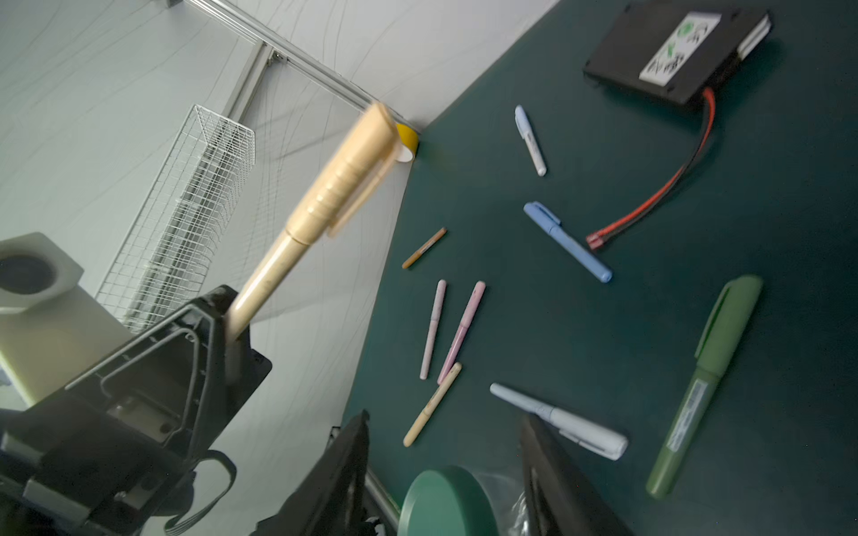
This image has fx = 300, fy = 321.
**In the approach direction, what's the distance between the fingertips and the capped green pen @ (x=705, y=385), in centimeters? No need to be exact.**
About 7 cm along the axis.

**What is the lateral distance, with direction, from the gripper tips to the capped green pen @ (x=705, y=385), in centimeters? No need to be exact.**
16 cm right or so.

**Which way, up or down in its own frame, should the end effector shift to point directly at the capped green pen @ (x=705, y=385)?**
Move the gripper down.

